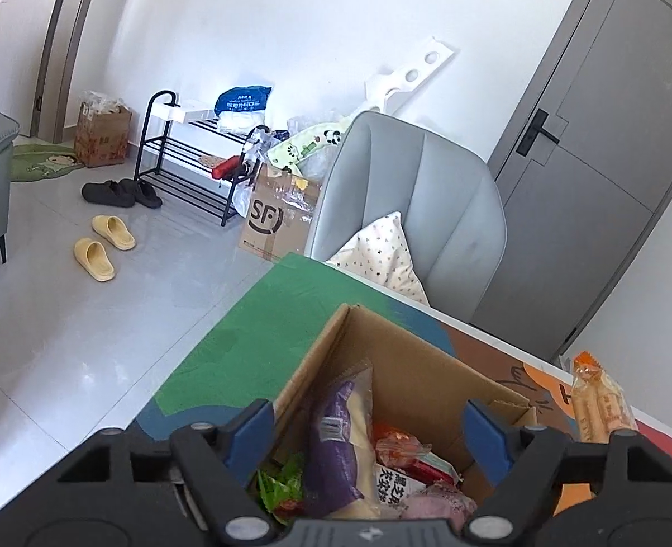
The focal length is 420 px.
Operator: How far is the spot at x=209, y=36 from where the picture was taken in metres? Format: JSON
Robot: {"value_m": 1.8}
Operator: Let me know whether the purple-and-cream pouch is farther from the camera than 0.3 m. Format: JSON
Robot: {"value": false}
Operator: Quick one: the spot at x=507, y=528 nearer the lens than the spot at x=332, y=17? Format: JSON
Robot: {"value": true}
